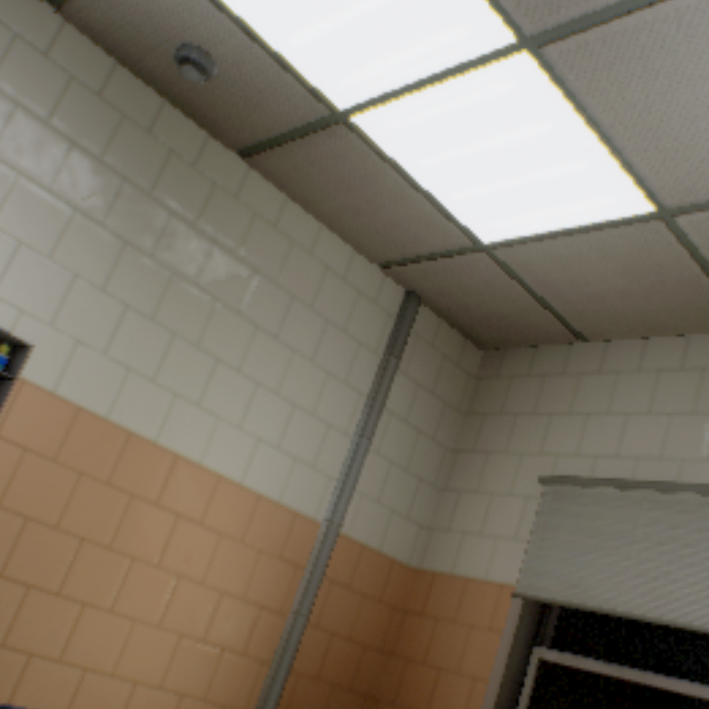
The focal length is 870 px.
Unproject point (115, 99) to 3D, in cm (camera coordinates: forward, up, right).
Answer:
(402, 110, -102)

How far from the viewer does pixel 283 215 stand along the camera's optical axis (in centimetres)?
456

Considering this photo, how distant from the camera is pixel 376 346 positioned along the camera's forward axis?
4911mm

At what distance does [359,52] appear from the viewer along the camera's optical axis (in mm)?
3380

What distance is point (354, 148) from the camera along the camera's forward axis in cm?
396

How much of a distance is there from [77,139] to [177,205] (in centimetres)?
51

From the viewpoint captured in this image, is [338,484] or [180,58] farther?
[338,484]

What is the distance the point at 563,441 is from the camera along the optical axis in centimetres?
466

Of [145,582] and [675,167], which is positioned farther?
[145,582]

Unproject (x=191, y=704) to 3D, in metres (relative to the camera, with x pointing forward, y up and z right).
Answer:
(4.05, -1.65, -0.75)

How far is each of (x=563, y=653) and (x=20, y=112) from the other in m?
3.43

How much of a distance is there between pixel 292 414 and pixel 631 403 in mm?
1777

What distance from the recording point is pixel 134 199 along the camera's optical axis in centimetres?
404

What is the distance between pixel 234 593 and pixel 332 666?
2.54 ft

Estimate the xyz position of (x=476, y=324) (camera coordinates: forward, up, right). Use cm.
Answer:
(516, 16, 75)

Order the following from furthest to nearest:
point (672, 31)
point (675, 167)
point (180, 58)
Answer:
point (180, 58) → point (675, 167) → point (672, 31)

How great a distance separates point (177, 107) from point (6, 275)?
44.7 inches

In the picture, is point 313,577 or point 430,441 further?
point 430,441

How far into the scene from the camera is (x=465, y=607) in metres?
4.58

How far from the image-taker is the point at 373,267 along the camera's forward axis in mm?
4933

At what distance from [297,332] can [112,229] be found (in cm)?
106

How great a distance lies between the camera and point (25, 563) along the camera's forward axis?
11.9 ft

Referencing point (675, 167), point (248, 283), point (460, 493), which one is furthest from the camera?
point (460, 493)
